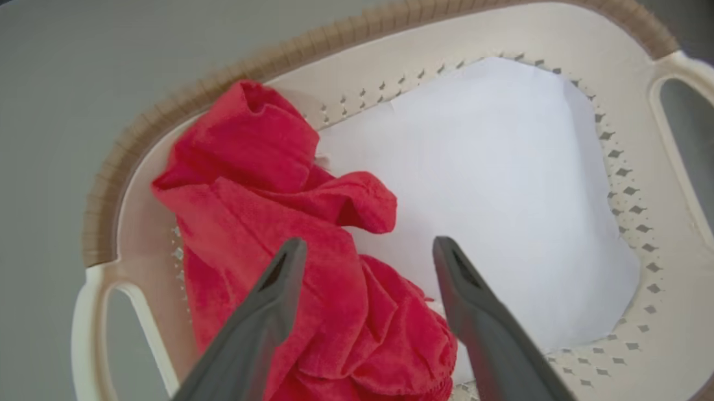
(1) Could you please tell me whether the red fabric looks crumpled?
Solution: Yes, the red fabric looks crumpled.
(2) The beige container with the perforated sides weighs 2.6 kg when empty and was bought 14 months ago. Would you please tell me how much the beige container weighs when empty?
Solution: The beige container weighs 2.6 kg when empty.
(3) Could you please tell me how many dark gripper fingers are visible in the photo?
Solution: There are two dark gripper fingers visible.
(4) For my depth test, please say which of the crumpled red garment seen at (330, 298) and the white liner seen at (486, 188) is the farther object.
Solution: the white liner
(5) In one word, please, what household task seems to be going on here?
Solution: Laundry
